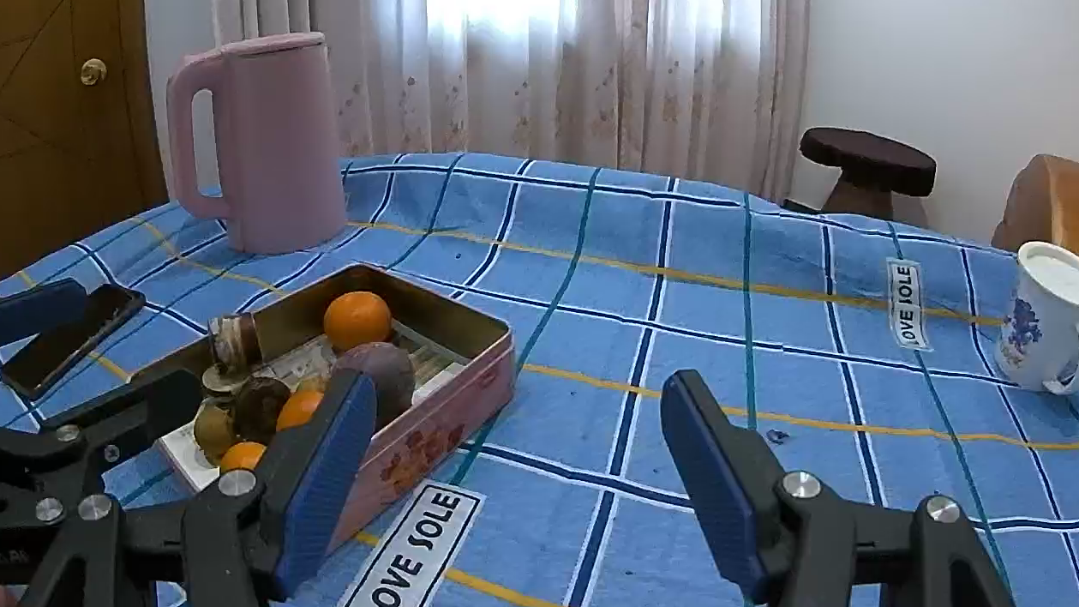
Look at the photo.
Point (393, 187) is 27 millimetres above the table.
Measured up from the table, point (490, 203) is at 28 millimetres.
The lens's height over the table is 219 millimetres.
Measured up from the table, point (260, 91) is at 160 millimetres.
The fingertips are 131 millimetres off the table.
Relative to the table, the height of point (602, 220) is 29 millimetres.
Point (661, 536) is 0 millimetres above the table.
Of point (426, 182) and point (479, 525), point (426, 182) is higher.
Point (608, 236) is 19 millimetres above the table.
